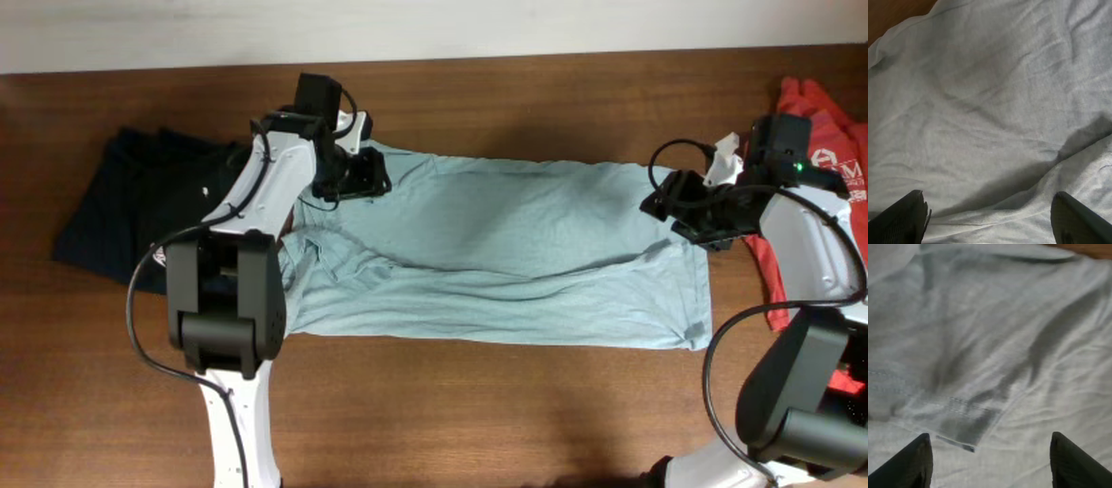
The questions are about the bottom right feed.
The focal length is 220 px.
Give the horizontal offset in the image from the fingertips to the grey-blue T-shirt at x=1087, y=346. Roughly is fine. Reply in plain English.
Measured sideways from the fingers, the position of the grey-blue T-shirt at x=1087, y=346 is 6 cm right.

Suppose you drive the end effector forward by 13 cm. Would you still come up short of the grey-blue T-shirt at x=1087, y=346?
No

